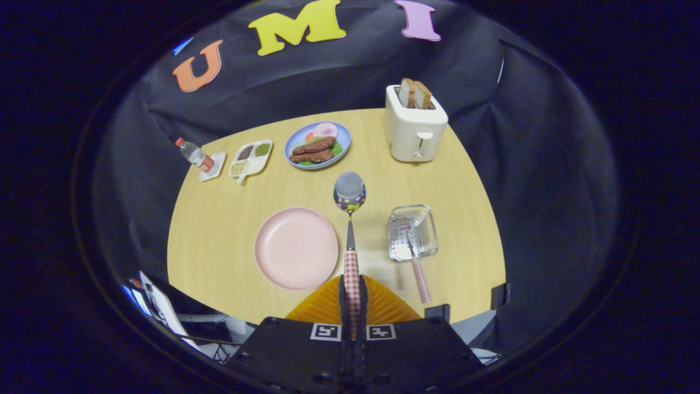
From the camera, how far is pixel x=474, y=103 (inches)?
Roughly 22.8 inches
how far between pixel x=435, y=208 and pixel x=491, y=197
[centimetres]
Roughly 64.8 centimetres
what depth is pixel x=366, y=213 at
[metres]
Roughly 0.405 metres
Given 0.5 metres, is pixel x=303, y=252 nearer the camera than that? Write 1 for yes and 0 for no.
1
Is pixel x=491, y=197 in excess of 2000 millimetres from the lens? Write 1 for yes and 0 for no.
0
